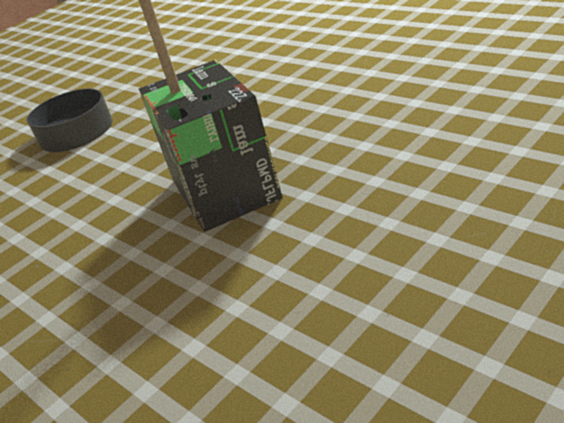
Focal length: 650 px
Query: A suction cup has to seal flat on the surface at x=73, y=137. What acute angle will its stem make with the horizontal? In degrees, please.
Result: 1 degree
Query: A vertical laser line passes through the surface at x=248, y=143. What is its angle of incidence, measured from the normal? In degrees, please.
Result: 90 degrees
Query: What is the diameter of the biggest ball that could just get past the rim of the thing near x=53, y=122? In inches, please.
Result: 2.5 inches
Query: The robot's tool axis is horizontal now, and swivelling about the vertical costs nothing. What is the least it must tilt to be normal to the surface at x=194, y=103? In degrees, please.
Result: 90 degrees
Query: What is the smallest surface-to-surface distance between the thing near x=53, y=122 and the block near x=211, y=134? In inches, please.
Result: 4.7 inches
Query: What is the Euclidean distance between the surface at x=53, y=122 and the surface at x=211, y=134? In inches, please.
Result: 10.3 inches
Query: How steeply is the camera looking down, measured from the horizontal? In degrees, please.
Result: 35 degrees
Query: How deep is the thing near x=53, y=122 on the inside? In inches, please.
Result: 0.7 inches
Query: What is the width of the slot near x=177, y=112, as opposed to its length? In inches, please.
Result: 0.4 inches
